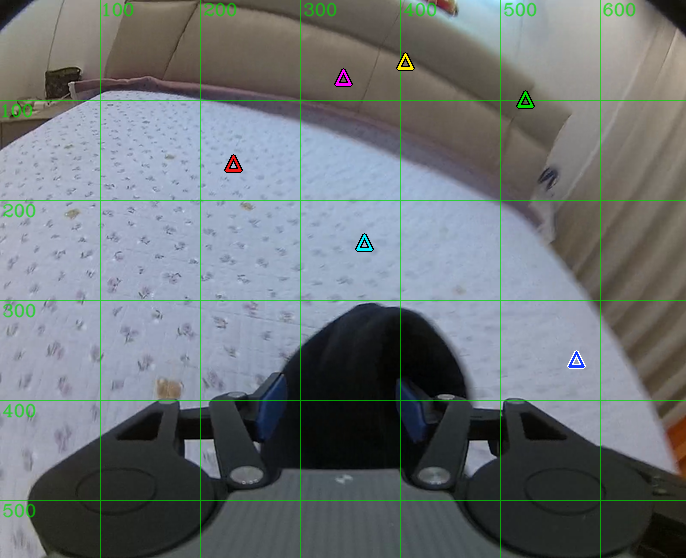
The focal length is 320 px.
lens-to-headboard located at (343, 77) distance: 91.0 centimetres
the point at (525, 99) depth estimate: 104.0 centimetres
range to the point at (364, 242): 48.7 centimetres
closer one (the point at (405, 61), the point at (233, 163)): the point at (233, 163)
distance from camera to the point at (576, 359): 52.7 centimetres
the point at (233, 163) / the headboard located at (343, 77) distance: 68.2 centimetres
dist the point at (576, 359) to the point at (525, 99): 120.5 centimetres
